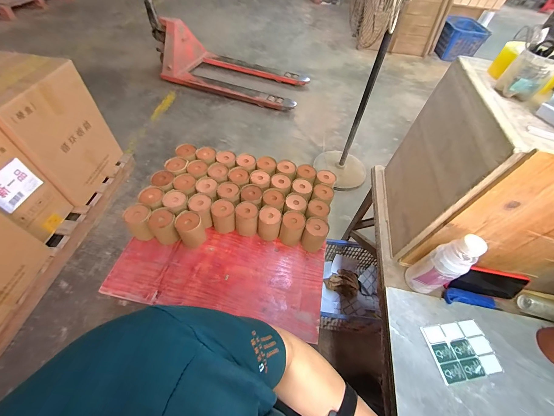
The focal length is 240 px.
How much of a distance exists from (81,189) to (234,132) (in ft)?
3.676

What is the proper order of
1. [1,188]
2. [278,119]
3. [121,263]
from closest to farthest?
[121,263] → [1,188] → [278,119]

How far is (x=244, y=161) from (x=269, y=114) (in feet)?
4.351

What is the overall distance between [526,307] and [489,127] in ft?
1.494

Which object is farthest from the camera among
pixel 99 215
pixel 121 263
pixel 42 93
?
pixel 99 215

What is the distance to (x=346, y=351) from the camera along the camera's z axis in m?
1.146

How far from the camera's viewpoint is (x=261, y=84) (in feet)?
8.316

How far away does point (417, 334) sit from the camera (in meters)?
0.514

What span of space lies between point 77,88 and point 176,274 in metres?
1.135

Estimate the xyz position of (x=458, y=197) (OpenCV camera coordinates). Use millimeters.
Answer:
(326, -19, 431)

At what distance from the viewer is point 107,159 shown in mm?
1439

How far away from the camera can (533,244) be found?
0.464 metres

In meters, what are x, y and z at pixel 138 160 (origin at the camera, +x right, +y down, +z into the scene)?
(-0.984, -0.334, 1.702)

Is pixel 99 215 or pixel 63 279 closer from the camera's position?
pixel 63 279

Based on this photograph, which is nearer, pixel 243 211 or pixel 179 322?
pixel 179 322

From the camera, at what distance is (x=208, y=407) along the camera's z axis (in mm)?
149

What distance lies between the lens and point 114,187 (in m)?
1.484

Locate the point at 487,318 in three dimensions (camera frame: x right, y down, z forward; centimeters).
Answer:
(49.8, 26.2, 56.8)

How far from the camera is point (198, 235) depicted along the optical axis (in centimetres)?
81.0

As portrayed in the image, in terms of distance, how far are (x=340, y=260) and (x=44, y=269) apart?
4.589ft

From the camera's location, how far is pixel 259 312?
2.461 feet

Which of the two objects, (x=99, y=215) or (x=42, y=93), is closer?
(x=42, y=93)

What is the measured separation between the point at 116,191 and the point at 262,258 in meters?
1.180
